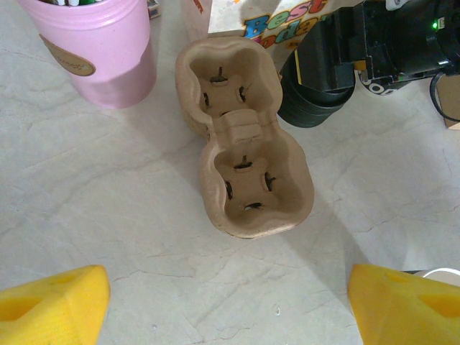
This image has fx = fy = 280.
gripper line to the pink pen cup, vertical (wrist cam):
Up: 69 millimetres.
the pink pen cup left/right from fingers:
Left: 111 millimetres.
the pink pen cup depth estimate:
244 millimetres.
